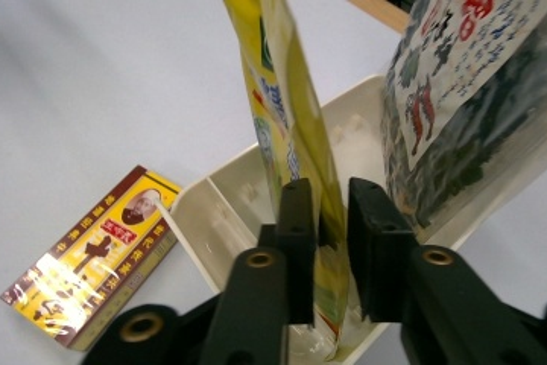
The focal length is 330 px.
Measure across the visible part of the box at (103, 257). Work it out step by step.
Real size ≈ 6.3 cm
Opposite edges: (73, 227), (135, 289)
Size in the image = sqrt((135 - 73)^2 + (289 - 227)^2) = 88 px
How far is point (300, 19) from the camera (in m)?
0.418
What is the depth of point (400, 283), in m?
0.076
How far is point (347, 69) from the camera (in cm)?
37.4
